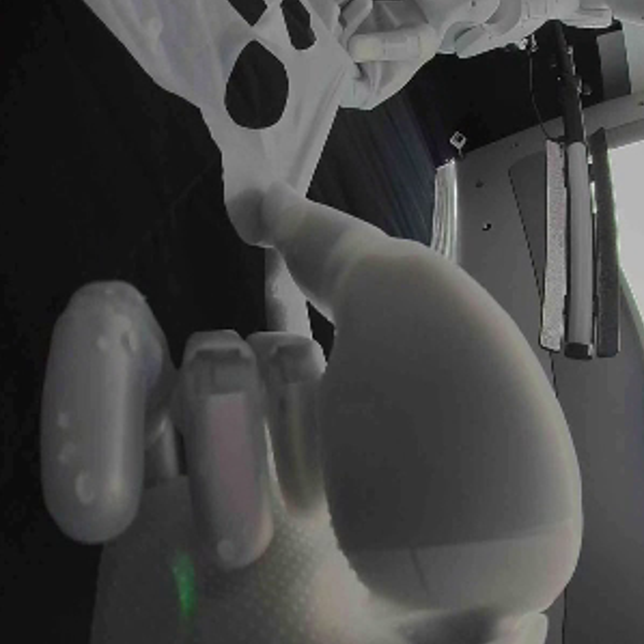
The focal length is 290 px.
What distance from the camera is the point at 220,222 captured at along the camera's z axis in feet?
2.427

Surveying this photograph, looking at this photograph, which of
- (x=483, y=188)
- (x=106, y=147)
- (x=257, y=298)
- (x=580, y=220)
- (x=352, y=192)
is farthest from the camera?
(x=483, y=188)

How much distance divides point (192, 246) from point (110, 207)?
0.704 feet

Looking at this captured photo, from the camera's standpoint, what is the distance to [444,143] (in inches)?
99.16

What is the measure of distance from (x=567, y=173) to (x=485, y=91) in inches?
94.12

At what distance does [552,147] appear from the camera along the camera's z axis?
0.425 m

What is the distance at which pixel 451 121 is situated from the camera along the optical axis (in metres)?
2.355

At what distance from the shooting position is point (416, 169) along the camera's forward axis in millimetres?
2113

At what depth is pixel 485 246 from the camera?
1.713 m

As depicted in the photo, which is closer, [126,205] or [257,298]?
[126,205]

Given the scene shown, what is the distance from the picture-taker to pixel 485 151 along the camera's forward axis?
2263 millimetres

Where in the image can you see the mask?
[242,29]

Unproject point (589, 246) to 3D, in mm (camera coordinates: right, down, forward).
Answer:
(447, -97, 351)

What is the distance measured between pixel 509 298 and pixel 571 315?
122.6 cm

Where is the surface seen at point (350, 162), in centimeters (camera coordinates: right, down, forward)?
(12.9, -60.6, 128.6)

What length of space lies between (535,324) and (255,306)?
51.78 inches

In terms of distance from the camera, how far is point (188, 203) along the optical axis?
671 millimetres
